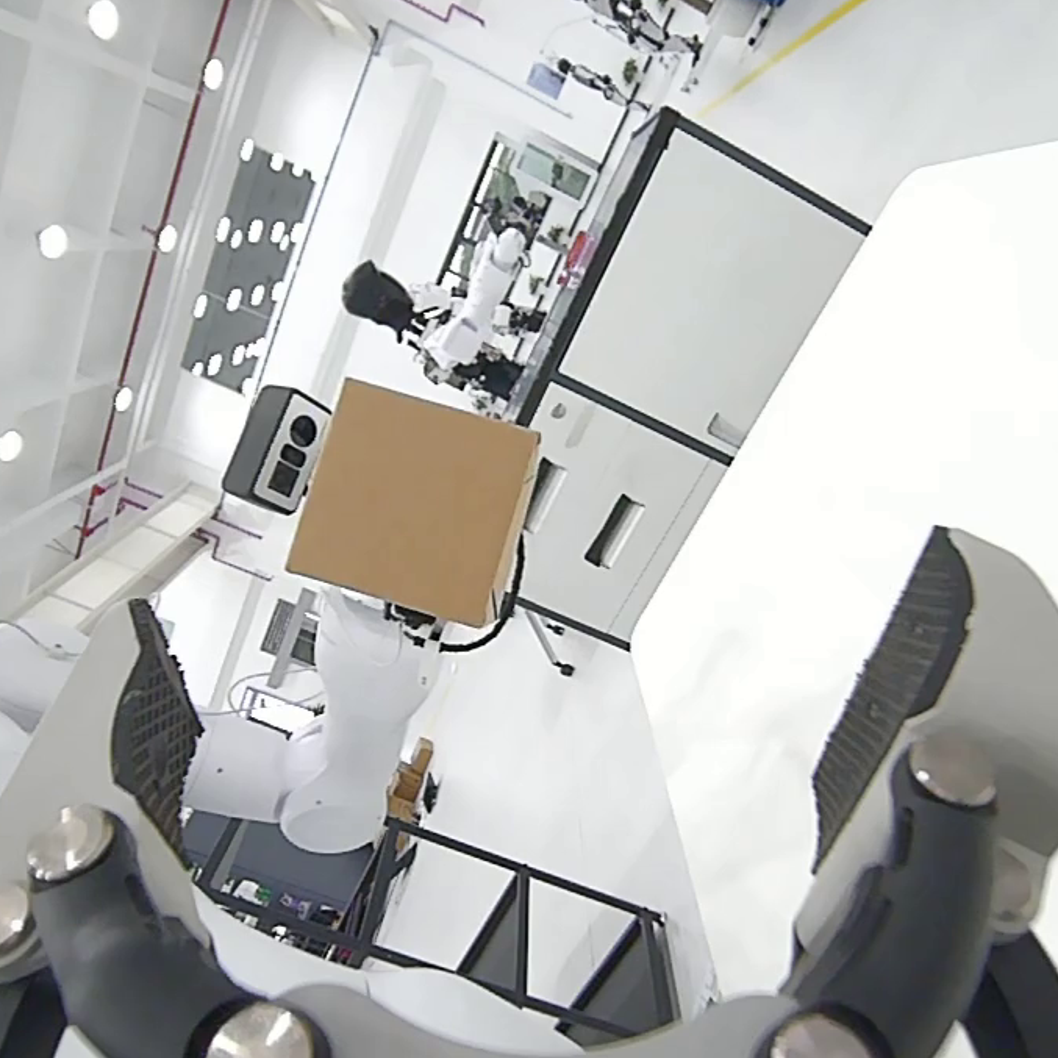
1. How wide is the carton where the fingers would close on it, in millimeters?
84 millimetres.
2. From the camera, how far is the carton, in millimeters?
289 millimetres.
